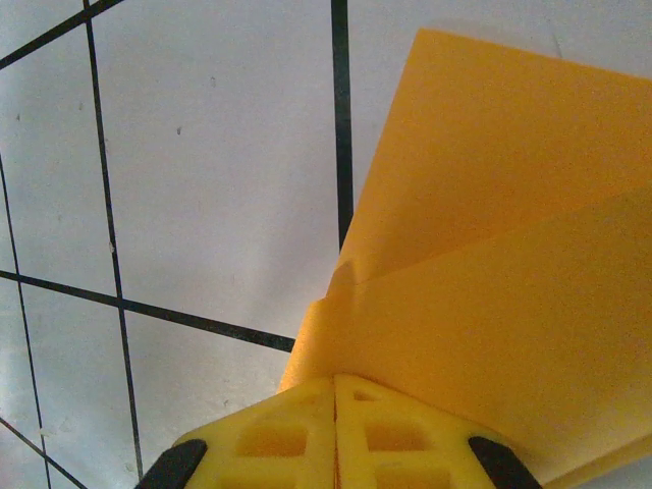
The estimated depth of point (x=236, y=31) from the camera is 9.7 centimetres.
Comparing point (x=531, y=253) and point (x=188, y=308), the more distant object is point (x=188, y=308).
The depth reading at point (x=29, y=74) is 16.5 centimetres.
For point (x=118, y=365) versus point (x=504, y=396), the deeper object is point (x=118, y=365).
